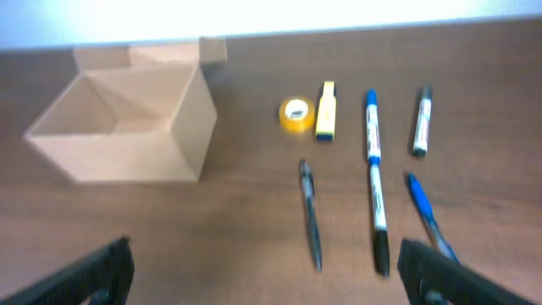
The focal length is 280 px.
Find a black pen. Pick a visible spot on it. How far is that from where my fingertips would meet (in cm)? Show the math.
Where the fingertips would meet: pixel (267, 252), depth ≈ 9.5 cm
Black pen: pixel (306, 174), depth ≈ 35.3 cm
Ahead = object depth - fingertip depth = 35.3 - 9.5 = 25.8 cm
Right of the fingertips ≈ 4.8 cm
Down from the fingertips ≈ -0.6 cm
Straight-line distance = sqrt(ahead^2 + right^2 + down^2) = sqrt(25.8^2 + 4.8^2 + (-0.6)^2) = 26.2 cm
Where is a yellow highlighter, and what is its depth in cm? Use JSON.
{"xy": [328, 100], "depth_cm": 42.1}
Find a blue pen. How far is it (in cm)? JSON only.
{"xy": [417, 191], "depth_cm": 31.5}
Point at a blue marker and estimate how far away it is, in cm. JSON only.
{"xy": [373, 138], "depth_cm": 36.4}
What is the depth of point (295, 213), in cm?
32.8
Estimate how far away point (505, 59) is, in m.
0.45
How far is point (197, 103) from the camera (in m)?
0.37
